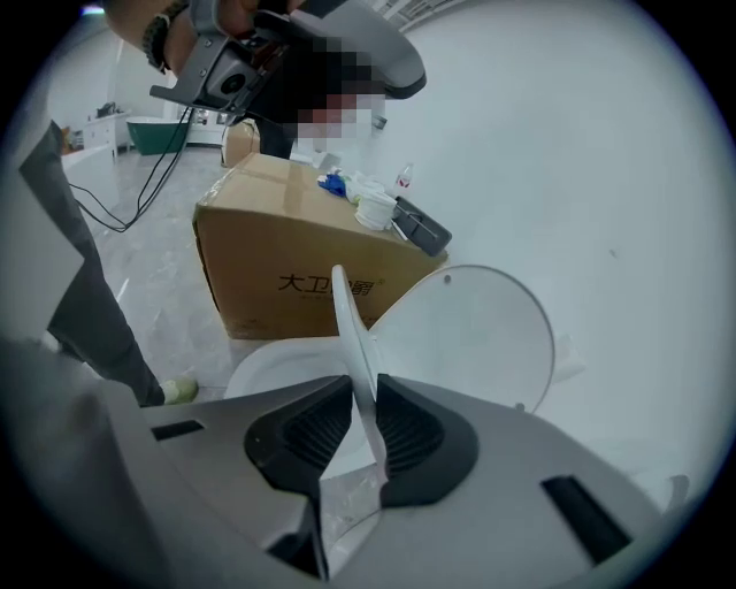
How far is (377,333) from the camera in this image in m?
0.530

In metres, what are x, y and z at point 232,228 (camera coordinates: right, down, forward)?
(-0.321, -0.151, 0.338)

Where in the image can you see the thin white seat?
[347,328]

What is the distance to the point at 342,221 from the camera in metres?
0.478

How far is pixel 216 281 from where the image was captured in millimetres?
433

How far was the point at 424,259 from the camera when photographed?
647mm

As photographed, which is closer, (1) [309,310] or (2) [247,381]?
(2) [247,381]

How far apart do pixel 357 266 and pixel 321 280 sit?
129mm

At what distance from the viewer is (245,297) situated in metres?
0.522

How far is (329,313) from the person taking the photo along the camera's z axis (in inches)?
29.16

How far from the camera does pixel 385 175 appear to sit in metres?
1.098

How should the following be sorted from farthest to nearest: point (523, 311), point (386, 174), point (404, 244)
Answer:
point (386, 174), point (404, 244), point (523, 311)

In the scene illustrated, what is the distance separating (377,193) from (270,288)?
18.08 inches

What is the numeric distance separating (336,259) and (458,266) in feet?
1.129

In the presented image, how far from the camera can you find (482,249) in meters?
0.545

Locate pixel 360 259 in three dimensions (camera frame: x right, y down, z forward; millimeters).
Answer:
(-25, -106, 556)

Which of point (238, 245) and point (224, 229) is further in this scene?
point (238, 245)

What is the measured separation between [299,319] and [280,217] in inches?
18.06
